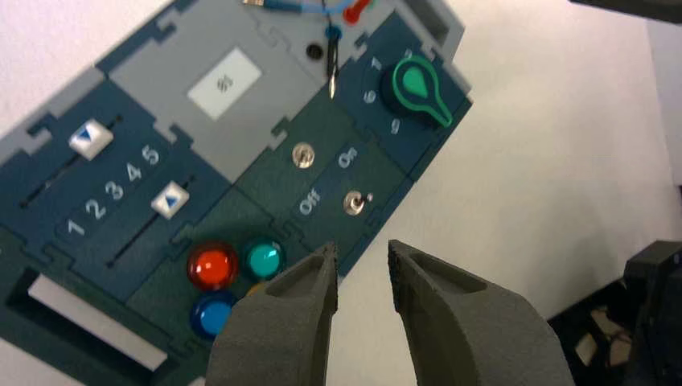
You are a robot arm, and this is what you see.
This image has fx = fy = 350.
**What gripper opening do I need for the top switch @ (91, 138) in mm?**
about 21 millimetres

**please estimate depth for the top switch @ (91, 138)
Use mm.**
about 201 millimetres

